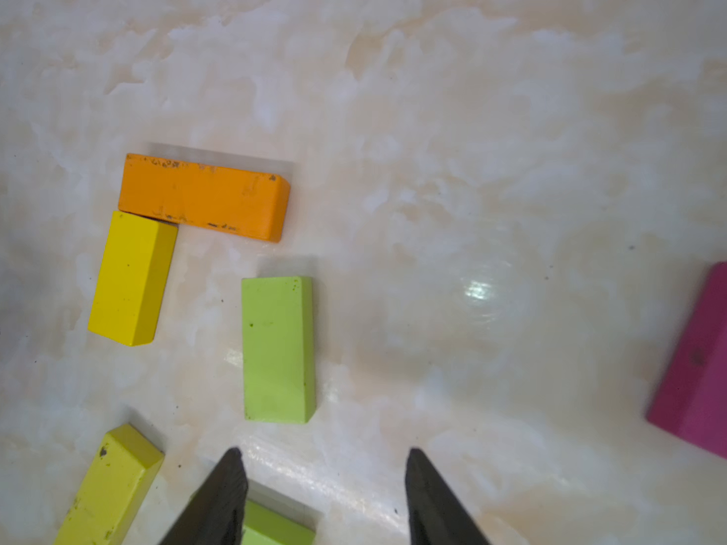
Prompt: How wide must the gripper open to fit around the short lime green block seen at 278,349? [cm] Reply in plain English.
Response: In reality, the short lime green block seen at 278,349 is 3.2 centimeters wide.

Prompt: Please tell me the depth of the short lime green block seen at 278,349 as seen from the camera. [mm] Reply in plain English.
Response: The camera sees the short lime green block seen at 278,349 at a depth of 144 millimeters.

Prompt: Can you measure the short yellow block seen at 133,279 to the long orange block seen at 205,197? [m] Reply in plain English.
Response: The straight-line distance between the short yellow block seen at 133,279 and the long orange block seen at 205,197 is 0.053 meters.

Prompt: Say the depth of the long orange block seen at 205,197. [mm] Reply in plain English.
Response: The depth of the long orange block seen at 205,197 is 156 millimeters.

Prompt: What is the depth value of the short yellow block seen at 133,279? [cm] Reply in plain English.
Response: The estimated depth of the short yellow block seen at 133,279 from the camera is 16.4 centimeters.

